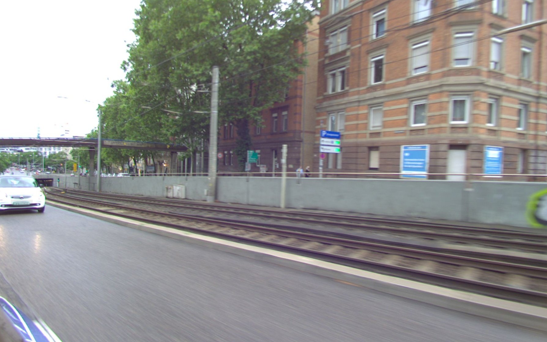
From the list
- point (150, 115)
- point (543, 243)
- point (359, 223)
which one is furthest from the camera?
point (150, 115)

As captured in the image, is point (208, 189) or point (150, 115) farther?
point (150, 115)

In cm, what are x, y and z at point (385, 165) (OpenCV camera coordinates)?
(805, -41, 2219)

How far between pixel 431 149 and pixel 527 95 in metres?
7.90

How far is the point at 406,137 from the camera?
21029 millimetres

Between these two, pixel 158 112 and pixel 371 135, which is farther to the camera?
pixel 158 112

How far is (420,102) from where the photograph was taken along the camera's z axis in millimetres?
20553

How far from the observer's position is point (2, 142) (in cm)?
3607

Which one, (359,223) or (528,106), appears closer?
(359,223)

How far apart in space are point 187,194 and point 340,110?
46.6ft

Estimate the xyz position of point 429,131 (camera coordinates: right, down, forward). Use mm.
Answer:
(9953, -2418, 19826)

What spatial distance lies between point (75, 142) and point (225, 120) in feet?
87.0

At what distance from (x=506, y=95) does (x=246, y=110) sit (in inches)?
702

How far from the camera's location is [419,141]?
20.1 meters

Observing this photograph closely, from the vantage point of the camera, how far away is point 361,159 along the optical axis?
24.0 m

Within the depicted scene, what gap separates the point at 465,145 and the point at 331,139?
10.3m

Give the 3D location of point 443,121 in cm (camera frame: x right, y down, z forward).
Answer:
(1043, -297, 1900)

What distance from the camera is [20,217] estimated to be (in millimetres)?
10893

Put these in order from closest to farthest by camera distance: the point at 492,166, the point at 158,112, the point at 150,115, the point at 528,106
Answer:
the point at 492,166 → the point at 528,106 → the point at 158,112 → the point at 150,115

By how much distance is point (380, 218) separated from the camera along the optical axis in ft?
34.9

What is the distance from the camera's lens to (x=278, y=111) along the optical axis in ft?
109

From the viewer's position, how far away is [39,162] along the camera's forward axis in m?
63.2

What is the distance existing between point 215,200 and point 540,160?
71.9 feet
